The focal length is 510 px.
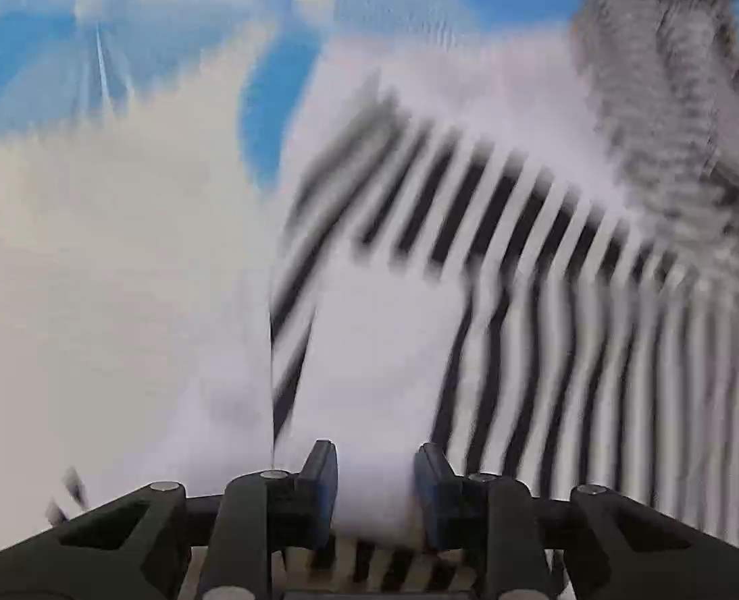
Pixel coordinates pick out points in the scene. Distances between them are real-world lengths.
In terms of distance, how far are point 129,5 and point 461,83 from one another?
25.9cm

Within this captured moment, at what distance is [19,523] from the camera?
16.0cm

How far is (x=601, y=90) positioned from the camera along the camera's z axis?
0.892 feet

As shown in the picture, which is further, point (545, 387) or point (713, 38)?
point (713, 38)

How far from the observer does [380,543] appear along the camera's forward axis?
0.169 metres

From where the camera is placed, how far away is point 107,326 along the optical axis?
20.1 centimetres

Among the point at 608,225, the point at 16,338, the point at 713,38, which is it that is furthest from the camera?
the point at 713,38

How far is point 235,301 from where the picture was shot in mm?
212

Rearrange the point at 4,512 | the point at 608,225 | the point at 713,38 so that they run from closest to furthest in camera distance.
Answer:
1. the point at 4,512
2. the point at 608,225
3. the point at 713,38

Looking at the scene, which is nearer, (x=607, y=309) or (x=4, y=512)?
(x=4, y=512)

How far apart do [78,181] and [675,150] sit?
35.7 cm

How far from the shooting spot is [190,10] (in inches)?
11.87

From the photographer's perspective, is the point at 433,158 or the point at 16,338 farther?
the point at 433,158

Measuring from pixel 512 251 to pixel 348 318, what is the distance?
3.28 inches

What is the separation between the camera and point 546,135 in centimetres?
26.3

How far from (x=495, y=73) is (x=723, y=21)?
1.013 feet

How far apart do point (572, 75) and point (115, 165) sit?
266 mm

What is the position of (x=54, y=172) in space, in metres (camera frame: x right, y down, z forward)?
(-0.175, -0.074, 0.234)

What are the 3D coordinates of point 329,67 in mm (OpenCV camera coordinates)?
(-24, -137, 273)

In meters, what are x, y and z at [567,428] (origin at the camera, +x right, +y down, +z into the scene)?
(0.083, 0.054, 0.195)

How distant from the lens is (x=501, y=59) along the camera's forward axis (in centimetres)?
27.3

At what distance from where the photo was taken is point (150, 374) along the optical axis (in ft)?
0.639

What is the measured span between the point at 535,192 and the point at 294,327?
13.8cm
